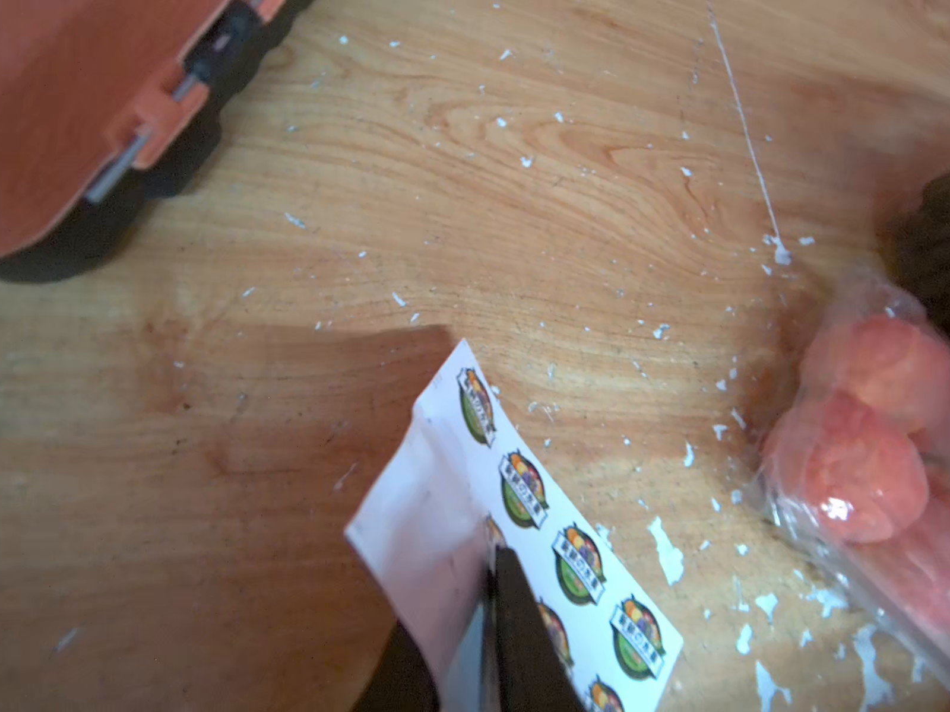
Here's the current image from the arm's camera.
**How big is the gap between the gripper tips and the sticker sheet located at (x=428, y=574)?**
Around 2.6 centimetres.

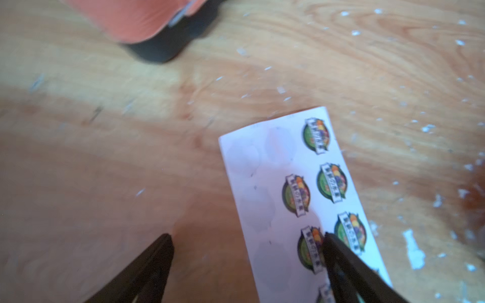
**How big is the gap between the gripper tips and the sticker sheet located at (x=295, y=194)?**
Around 4.0 centimetres.

